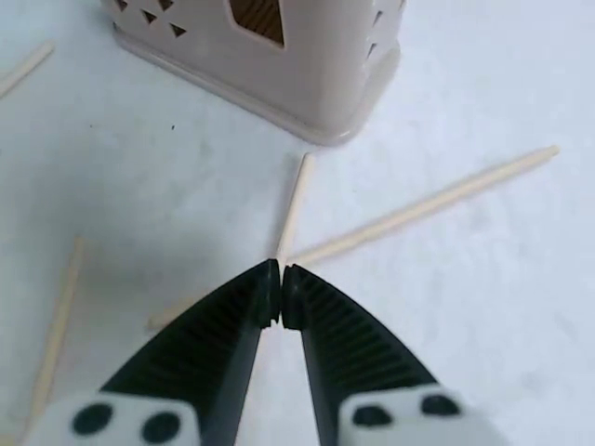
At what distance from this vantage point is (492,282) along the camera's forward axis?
180mm

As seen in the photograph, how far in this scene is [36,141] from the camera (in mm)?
214

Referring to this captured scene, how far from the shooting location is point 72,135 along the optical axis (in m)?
0.214

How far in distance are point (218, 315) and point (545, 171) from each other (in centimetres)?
16.5

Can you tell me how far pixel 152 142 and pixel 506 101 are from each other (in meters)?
0.173

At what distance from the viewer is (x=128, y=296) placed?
187 mm

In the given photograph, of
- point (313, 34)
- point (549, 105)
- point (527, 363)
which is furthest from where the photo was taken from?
point (549, 105)

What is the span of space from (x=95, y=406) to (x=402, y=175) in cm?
15.9

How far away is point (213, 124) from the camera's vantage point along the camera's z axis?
21.1 cm

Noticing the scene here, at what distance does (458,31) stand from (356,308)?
0.572 ft

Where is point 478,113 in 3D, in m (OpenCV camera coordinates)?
(0.089, -0.050, 0.204)

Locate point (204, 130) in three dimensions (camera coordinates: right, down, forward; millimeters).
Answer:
(-44, -43, 210)

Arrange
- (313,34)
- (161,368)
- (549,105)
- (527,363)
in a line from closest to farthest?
(161,368), (313,34), (527,363), (549,105)

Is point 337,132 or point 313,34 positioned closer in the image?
point 313,34

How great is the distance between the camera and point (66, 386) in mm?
178

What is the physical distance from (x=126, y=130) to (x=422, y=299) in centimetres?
16.2

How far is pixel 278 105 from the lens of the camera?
19.7 cm

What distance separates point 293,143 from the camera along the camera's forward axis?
0.205m

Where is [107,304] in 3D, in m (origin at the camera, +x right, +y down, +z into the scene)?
(-0.081, 0.038, 0.187)

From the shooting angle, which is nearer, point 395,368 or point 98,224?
point 395,368

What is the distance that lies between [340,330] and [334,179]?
10.5cm

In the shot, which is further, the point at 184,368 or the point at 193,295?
the point at 193,295

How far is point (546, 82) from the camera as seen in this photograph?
0.207 metres
